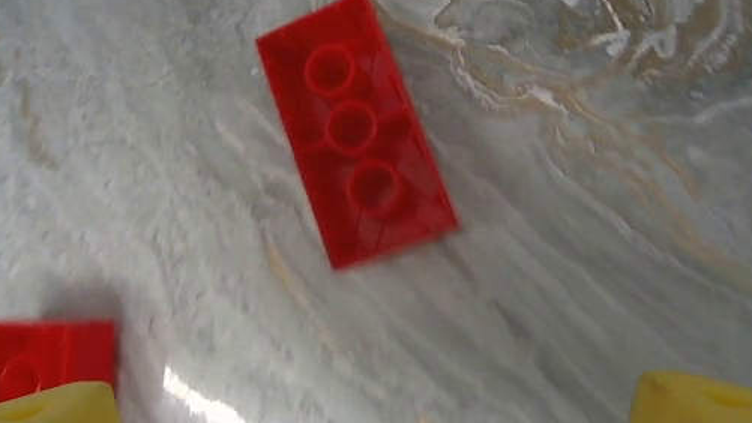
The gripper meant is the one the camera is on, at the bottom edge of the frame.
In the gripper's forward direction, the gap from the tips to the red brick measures 5.1 cm.
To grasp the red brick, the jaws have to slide left.
